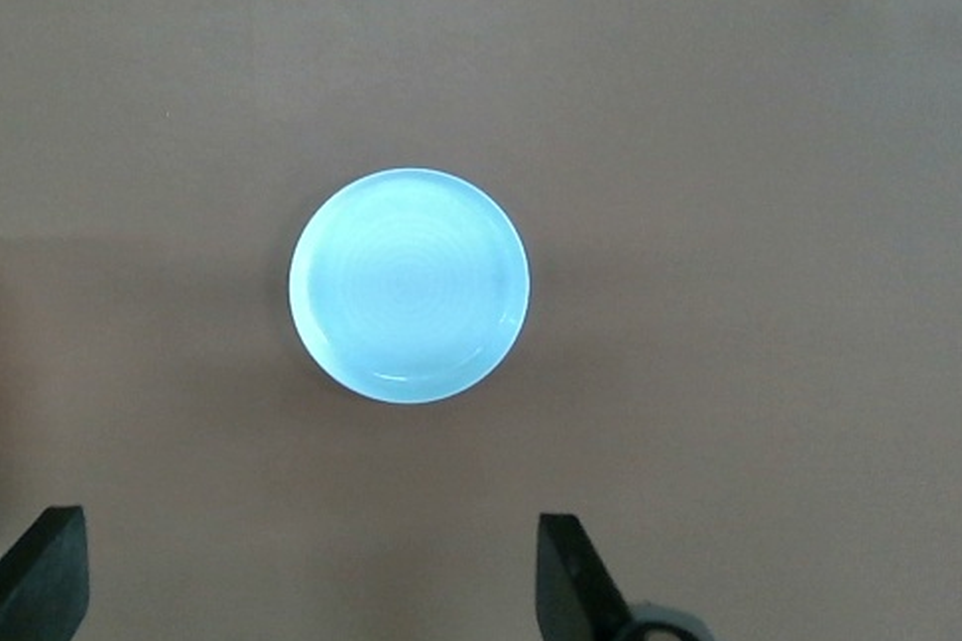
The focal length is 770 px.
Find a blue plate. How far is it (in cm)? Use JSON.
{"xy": [411, 262], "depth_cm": 60.2}
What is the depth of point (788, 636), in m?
0.661
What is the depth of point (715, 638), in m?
0.658
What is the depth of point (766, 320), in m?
0.621
